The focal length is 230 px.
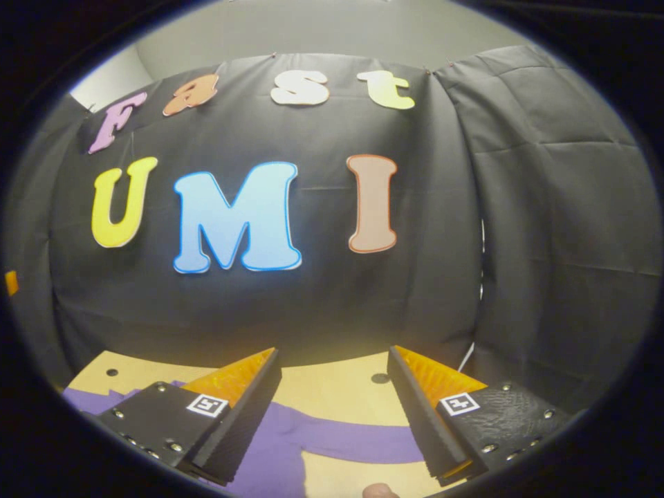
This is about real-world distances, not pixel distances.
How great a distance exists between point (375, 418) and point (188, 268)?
0.640 m

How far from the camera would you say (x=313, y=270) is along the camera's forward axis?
61.4cm

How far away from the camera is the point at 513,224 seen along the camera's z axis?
54.0 centimetres

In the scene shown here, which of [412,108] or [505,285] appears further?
[412,108]

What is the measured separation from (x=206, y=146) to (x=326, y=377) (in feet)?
2.900

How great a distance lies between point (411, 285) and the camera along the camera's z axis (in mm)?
703

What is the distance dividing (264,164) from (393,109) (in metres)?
0.589

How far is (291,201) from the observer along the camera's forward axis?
59.6cm

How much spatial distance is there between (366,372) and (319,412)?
0.724ft

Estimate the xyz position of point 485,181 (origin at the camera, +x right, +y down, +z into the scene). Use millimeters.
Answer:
(561, -285, 634)

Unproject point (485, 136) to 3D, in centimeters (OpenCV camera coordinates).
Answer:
(61.9, -52.4, 62.4)

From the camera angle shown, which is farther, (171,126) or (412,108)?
(412,108)

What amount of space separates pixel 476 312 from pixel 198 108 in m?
1.334

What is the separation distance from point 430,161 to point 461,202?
0.207 metres

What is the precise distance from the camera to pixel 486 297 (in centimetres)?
60.4

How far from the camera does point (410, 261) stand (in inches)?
27.92

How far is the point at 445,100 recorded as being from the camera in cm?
71.4

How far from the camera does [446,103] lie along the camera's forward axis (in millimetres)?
712

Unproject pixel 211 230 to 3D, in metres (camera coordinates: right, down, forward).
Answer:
(-0.326, -0.058, 0.538)

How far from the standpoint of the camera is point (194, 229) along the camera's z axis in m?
0.526

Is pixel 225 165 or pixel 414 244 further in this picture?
pixel 414 244
